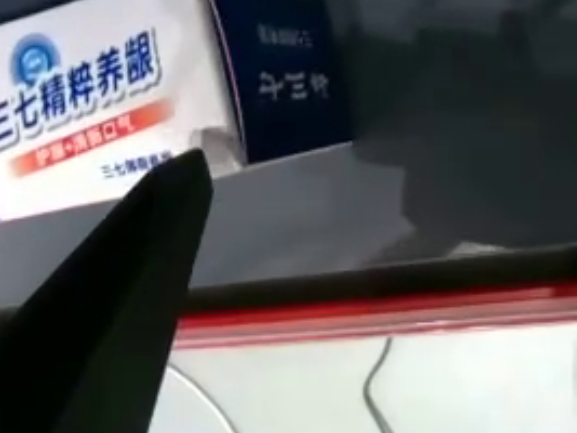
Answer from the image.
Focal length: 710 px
camera proximity the surface at (493,293) vs the surface at (221,113): The surface at (221,113)
extra depth of the surface at (312,371) over the surface at (485,141): 1000 millimeters
real distance the surface at (312,371) to the surface at (364,169): 1019 millimeters
more remote of the surface at (459,219) and the surface at (186,250): The surface at (459,219)
camera depth of the surface at (364,169): 189 millimeters
Euclidean distance the surface at (485,141) to the surface at (221,113): 72 millimeters
distance between the surface at (186,250) and the surface at (493,293): 88 millimeters
